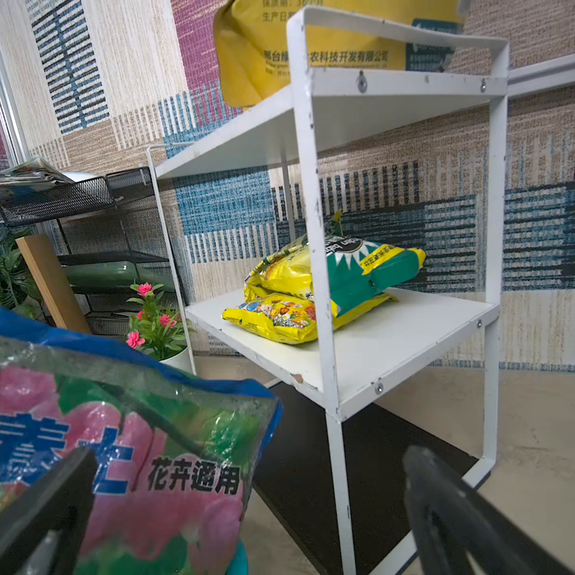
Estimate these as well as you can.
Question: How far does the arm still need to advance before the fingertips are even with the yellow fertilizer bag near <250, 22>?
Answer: 17.5 centimeters

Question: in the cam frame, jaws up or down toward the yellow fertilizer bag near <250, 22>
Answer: up

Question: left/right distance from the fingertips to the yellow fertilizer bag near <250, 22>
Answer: 0.2 centimeters to the left

